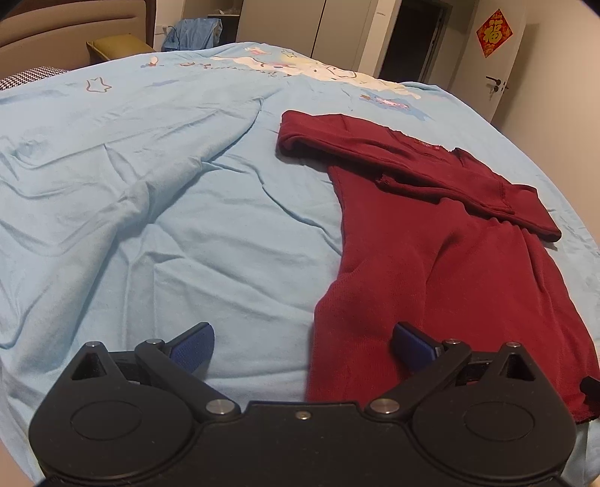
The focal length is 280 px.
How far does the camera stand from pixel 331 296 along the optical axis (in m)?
0.174

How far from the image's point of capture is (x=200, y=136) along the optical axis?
0.951 feet

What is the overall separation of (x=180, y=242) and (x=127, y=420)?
153 millimetres

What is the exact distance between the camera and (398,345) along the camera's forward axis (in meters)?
0.140

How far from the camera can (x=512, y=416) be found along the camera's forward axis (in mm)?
46

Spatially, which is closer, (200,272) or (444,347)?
(444,347)

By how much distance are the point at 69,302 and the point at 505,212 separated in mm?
470

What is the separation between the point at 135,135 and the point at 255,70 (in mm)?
746

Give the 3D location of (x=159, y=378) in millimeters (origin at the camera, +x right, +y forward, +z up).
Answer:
(-43, 69, -35)

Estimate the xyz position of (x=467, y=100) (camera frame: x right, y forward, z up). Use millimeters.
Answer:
(1520, 1990, 1489)

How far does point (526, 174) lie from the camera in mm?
602

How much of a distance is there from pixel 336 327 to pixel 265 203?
0.127 meters

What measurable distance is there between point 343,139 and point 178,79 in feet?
1.794

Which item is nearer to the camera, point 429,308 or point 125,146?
point 429,308

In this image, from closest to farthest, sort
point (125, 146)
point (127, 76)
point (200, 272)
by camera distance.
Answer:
point (200, 272)
point (125, 146)
point (127, 76)

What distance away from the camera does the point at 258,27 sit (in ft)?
6.832

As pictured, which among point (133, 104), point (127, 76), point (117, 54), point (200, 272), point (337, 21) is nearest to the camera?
point (200, 272)

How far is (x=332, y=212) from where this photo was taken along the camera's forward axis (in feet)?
0.820

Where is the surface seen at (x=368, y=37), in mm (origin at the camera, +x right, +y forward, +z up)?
(620, 2067, 2182)

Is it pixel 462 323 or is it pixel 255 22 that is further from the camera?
pixel 255 22

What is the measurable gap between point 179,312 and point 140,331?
27 millimetres

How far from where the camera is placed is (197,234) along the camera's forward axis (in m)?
0.191

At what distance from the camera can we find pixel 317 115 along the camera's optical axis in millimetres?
435
